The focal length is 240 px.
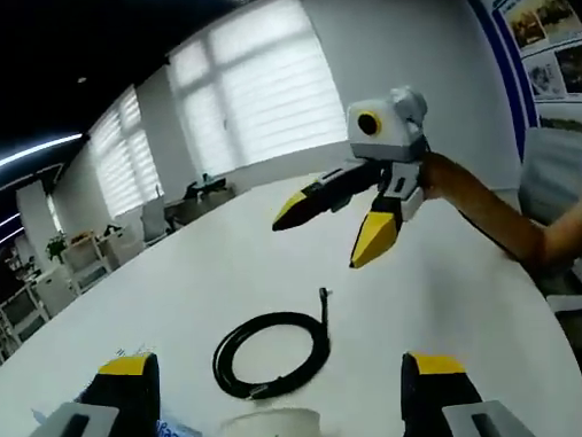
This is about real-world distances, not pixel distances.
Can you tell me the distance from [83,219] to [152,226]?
3194 mm

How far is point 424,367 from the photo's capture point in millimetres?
76

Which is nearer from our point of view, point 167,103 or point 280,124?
point 280,124

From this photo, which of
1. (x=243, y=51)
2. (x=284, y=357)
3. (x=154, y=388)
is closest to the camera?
(x=154, y=388)

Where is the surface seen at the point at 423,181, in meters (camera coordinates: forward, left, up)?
(0.215, -0.130, 0.039)

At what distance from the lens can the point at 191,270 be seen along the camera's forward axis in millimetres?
564

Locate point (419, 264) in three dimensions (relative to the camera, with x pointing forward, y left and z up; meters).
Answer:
(0.338, -0.201, -0.067)

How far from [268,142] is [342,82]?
3.010 feet

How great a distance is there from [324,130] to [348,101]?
348mm

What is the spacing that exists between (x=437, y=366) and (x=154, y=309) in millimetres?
494

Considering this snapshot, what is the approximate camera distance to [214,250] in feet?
2.16

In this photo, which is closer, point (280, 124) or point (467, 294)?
point (467, 294)

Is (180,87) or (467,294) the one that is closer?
(467,294)

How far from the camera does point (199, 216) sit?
2224mm

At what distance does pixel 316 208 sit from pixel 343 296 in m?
0.14

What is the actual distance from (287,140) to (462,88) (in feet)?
5.53

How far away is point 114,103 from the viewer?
8.929 ft

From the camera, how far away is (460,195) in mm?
234

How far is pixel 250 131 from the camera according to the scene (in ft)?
7.53

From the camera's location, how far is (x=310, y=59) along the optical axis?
1.87m

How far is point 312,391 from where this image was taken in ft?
0.61

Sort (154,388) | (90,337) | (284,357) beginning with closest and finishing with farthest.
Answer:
1. (154,388)
2. (284,357)
3. (90,337)

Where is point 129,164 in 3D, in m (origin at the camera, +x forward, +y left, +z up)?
(2.958, 2.364, 0.859)
